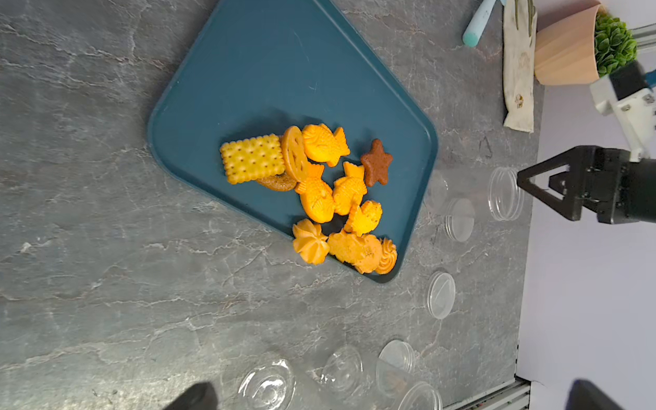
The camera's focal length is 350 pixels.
Seen from the camera, the surface at x=550, y=144 lies at a depth of 722 millimeters.
The camera is separated from the surface at x=449, y=359 by 532 millimeters.
Looking at the surface at x=175, y=93 and the surface at x=423, y=10, the camera sits closer to the surface at x=175, y=93.
